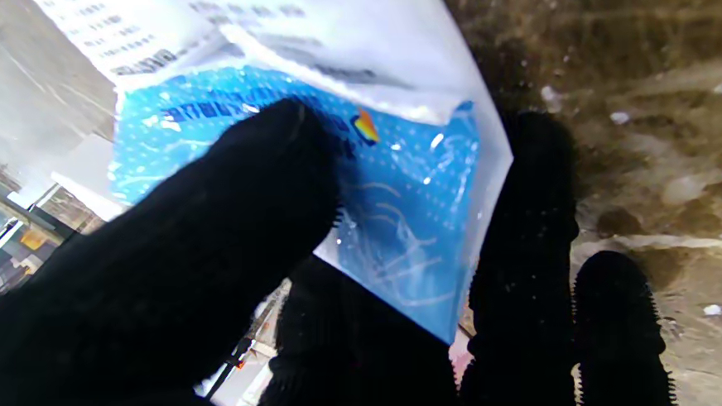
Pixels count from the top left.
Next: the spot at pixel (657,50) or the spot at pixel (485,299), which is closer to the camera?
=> the spot at pixel (657,50)
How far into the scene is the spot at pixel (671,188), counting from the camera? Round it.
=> 3 in
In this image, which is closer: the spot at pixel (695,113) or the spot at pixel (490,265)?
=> the spot at pixel (695,113)
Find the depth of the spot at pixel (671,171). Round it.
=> 3 in
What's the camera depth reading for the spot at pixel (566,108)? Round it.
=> 3 in
